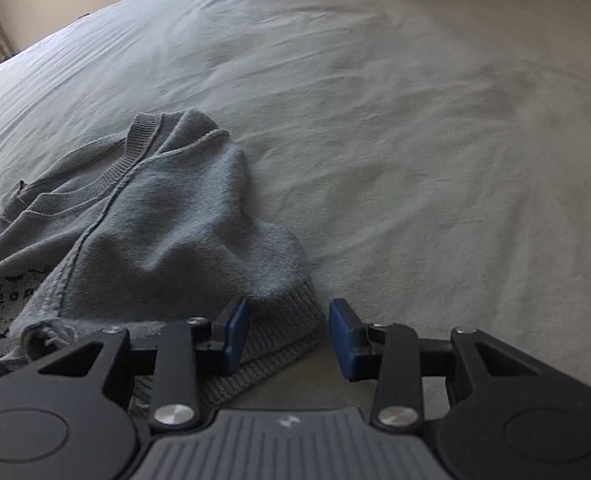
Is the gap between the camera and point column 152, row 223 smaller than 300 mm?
yes
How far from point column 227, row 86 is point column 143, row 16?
59 cm
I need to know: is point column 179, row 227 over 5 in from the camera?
yes
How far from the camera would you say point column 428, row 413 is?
13 cm
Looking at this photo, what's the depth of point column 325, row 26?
39 cm
